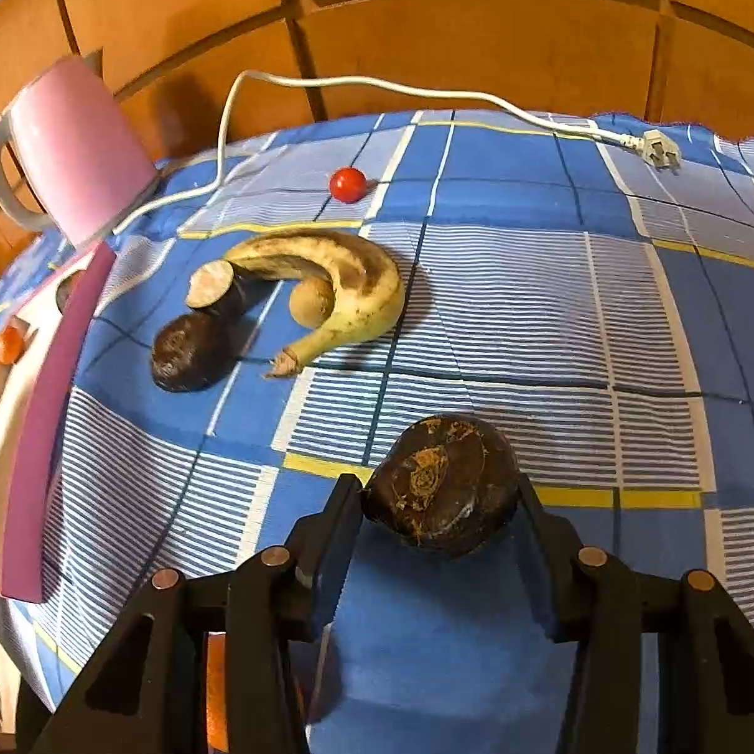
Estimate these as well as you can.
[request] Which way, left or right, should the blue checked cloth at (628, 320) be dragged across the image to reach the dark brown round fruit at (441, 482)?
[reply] left
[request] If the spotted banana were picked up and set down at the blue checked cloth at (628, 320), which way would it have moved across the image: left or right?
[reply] right
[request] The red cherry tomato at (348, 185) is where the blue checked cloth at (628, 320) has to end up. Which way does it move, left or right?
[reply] left
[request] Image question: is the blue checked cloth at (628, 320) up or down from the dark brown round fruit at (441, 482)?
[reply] up
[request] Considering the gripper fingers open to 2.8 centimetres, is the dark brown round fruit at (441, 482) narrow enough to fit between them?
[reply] No
